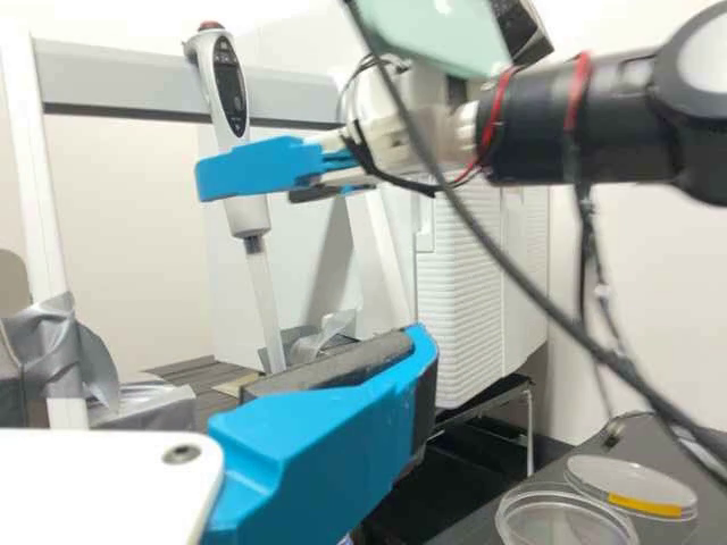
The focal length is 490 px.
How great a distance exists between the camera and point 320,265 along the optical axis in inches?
23.69

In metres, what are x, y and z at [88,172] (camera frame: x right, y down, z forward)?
(-0.560, -0.206, 1.020)

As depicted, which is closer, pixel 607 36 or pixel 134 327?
pixel 607 36

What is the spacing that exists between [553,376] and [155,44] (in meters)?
1.073

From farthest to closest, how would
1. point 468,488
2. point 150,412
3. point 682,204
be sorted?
point 468,488 > point 682,204 > point 150,412

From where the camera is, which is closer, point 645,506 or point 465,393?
point 645,506

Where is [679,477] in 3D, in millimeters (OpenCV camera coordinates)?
(286, 186, 454)

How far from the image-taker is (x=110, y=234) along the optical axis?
3.384ft

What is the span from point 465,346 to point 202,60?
375mm

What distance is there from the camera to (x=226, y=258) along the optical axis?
0.718 meters

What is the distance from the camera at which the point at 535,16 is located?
477 mm

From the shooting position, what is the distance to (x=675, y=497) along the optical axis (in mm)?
391

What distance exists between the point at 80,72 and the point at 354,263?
31.5 cm

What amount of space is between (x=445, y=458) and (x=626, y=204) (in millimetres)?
500

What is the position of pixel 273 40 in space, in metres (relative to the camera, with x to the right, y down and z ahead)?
(-0.110, -0.285, 0.609)

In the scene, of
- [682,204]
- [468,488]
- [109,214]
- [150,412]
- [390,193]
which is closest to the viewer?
[150,412]

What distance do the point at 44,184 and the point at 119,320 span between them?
77.1cm

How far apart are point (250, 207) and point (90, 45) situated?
175mm

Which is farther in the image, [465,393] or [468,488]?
[468,488]

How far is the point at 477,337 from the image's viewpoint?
1.842 feet

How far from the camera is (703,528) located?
1.246 feet

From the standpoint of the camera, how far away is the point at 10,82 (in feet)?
1.127

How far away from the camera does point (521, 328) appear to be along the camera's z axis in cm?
67.4
